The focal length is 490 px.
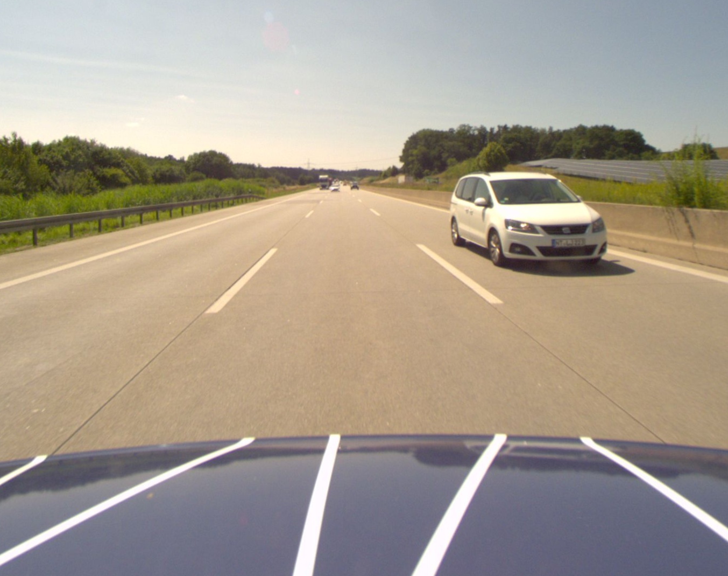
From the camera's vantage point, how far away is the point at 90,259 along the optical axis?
37.6ft

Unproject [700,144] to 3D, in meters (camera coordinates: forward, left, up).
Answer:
(9.41, -6.36, 2.77)

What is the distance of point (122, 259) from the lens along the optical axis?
1140 centimetres

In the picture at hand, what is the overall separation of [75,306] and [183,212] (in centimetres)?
2595

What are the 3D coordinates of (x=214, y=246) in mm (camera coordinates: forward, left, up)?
(13559, 4268, 1182)

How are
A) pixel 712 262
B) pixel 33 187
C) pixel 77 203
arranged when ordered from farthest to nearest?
pixel 33 187
pixel 77 203
pixel 712 262

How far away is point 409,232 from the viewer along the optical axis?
640 inches

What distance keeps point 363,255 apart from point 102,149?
7894cm

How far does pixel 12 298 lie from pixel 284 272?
4.46 meters

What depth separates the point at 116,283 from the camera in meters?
8.65

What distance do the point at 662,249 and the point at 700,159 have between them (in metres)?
1.88

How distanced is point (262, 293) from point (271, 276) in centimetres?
135

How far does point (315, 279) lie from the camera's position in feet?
28.5

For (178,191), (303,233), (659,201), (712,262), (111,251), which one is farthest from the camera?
(178,191)

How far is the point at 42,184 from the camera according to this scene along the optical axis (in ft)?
161

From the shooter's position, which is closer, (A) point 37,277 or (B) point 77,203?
(A) point 37,277

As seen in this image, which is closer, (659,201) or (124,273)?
(124,273)

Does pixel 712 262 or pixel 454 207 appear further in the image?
pixel 454 207

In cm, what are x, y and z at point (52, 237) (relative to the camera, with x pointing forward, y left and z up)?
(1690, 1124, 179)

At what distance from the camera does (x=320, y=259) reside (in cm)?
1087

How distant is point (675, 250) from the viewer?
9.39 m

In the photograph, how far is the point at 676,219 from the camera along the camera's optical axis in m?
9.33

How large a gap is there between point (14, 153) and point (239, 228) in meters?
36.9
